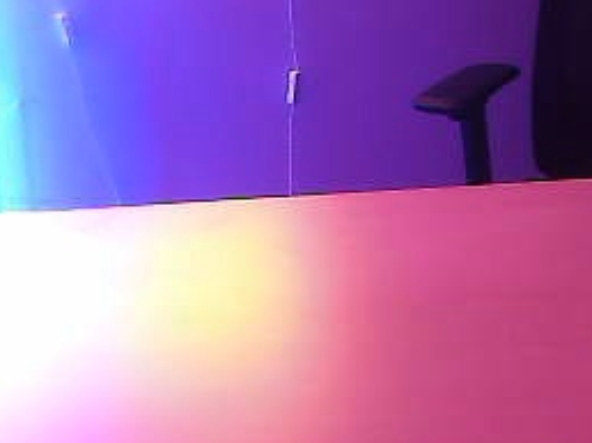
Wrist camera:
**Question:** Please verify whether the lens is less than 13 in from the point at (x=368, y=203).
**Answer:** No.

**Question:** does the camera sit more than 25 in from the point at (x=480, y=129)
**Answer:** Yes.

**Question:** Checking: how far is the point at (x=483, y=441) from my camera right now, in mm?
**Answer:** 451 mm.

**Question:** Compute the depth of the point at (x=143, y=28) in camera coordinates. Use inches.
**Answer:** 73.7 in.

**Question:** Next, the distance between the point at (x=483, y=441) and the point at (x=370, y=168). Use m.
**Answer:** 1.514 m.

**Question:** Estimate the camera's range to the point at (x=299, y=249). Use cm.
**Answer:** 66.1 cm.

